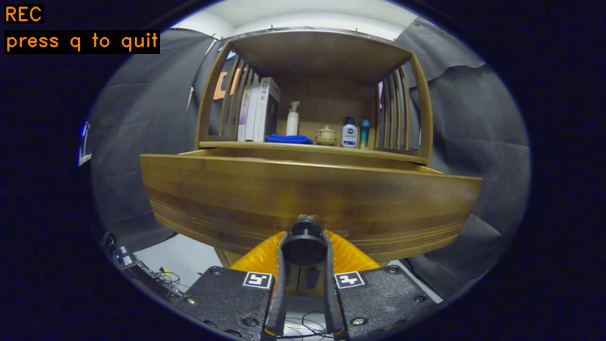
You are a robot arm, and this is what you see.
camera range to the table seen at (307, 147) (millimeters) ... 283
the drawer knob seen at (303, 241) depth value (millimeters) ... 95
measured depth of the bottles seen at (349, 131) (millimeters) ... 563
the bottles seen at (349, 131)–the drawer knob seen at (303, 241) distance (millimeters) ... 551
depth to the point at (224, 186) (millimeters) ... 130
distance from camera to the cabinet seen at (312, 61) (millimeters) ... 415
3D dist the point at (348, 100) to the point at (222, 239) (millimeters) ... 672
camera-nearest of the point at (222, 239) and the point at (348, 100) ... point at (222, 239)
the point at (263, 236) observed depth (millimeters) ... 142
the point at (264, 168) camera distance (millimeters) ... 126
